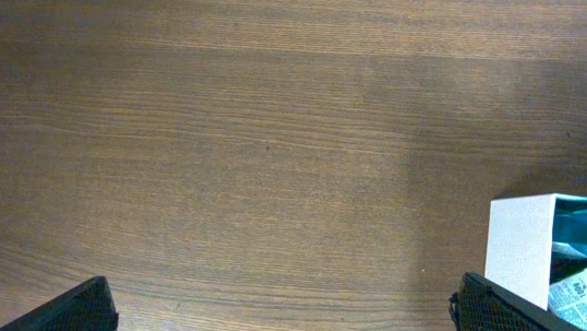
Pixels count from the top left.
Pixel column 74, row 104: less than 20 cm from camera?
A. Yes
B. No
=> B
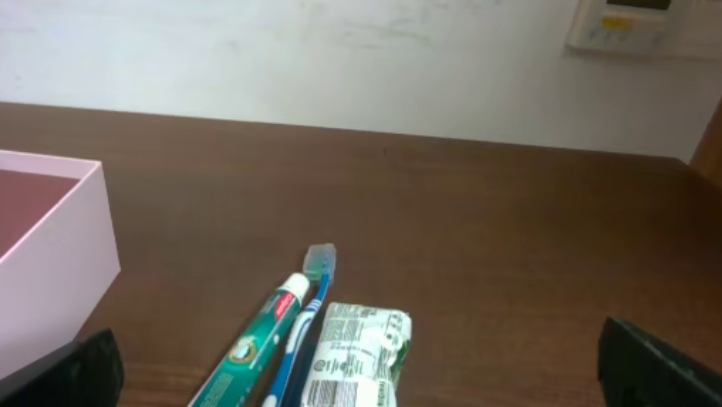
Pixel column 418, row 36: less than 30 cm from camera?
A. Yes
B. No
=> B
